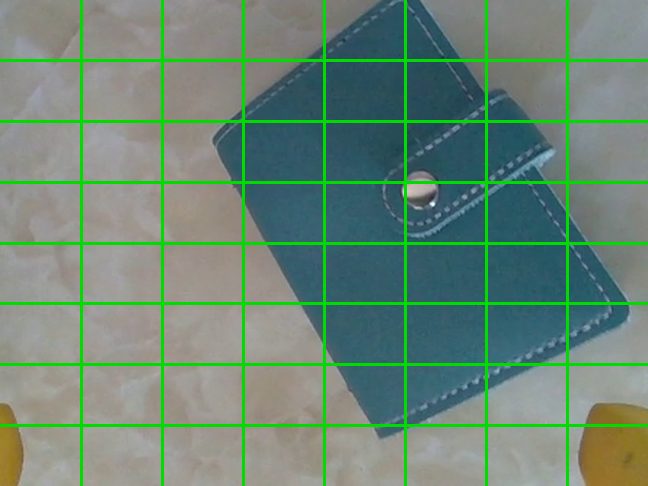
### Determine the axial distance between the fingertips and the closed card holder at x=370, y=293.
2.5 inches

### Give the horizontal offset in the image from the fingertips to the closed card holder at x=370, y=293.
Right 0.8 inches

